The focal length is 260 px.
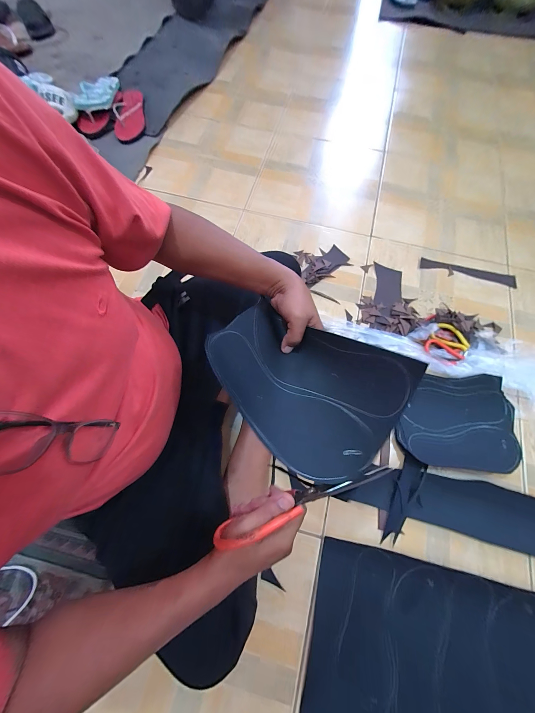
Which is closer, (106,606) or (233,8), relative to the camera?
(106,606)

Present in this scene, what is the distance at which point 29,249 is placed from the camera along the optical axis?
0.182m

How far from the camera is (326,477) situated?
299 mm

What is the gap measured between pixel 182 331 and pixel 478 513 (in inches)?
27.13

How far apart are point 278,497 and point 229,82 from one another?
1.567 meters

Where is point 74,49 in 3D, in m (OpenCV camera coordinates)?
(-0.813, -1.296, 1.094)

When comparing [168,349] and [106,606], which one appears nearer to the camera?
[106,606]

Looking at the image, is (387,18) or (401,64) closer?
(401,64)

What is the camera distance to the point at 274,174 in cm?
85.3

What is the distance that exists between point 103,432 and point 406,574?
56.9 cm

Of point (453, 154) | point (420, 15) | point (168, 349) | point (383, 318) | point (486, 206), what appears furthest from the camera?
point (420, 15)

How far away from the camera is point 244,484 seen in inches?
18.87

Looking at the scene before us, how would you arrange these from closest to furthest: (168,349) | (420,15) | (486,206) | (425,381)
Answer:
(168,349), (425,381), (486,206), (420,15)

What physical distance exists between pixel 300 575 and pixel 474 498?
38.0 cm

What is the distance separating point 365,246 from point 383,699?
3.102ft

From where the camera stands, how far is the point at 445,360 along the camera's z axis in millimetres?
624

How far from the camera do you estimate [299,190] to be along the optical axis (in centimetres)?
81.3

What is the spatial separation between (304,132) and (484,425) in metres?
1.125

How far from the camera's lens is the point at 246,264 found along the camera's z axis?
37.8 cm

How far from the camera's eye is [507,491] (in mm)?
532

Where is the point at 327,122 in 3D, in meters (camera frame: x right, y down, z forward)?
(0.230, -0.892, 0.988)

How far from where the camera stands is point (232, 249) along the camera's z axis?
1.234 feet

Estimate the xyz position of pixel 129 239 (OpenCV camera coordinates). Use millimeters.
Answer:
(-152, -130, 287)
